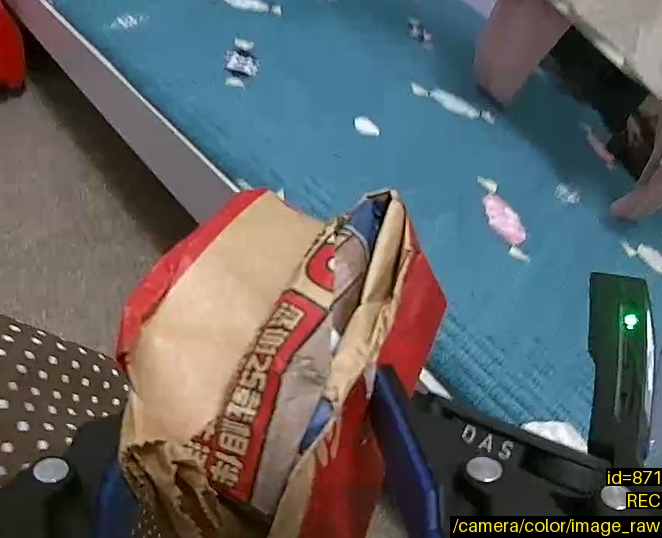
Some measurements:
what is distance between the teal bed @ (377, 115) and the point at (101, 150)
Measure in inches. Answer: approx 29.7 inches
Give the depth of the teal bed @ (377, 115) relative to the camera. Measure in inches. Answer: Maybe 29.8 inches.
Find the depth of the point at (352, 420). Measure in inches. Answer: Around 4.0 inches.
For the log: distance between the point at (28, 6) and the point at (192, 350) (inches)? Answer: Estimated: 49.0 inches.
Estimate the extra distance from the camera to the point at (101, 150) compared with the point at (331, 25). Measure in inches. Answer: It's 5.6 inches deeper.
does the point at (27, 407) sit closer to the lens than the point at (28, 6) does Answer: yes
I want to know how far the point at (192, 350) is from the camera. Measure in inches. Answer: Close to 3.7 inches.
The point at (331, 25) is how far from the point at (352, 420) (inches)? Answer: I get 40.3 inches.
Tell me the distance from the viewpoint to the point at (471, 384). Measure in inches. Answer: Estimated at 19.6 inches.
